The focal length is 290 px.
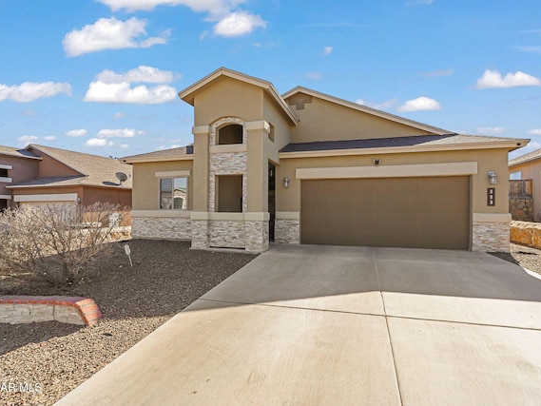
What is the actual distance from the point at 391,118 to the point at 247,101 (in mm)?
6946

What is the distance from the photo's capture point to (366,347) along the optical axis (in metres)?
3.92

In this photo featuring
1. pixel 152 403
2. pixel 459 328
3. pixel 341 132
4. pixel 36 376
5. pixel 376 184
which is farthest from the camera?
pixel 341 132

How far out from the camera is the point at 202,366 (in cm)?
362

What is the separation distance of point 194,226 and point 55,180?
17410mm

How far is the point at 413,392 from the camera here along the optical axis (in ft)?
10.0

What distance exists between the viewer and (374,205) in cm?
1108

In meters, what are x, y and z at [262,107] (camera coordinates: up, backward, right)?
(3.42, -10.29, -0.26)

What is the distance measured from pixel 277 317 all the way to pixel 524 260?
28.6 feet

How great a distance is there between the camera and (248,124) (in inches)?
406

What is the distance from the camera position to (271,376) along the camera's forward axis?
134 inches

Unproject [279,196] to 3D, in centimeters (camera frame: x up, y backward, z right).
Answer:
(29, -1196, 37)

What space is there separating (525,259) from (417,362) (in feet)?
26.9

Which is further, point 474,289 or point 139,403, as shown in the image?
point 474,289

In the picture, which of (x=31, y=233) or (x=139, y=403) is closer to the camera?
(x=139, y=403)

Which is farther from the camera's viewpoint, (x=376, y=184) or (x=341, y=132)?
(x=341, y=132)

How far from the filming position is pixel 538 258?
29.4 feet

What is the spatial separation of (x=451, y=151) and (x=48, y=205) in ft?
41.0

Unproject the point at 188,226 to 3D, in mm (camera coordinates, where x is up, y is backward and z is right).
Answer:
(-1046, -12836, -3611)

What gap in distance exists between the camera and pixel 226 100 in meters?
10.7

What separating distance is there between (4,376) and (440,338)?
583 cm

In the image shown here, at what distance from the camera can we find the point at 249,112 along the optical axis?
10403 mm

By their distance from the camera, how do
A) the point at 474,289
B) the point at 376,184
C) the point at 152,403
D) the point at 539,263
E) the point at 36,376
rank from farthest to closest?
the point at 376,184
the point at 539,263
the point at 474,289
the point at 36,376
the point at 152,403
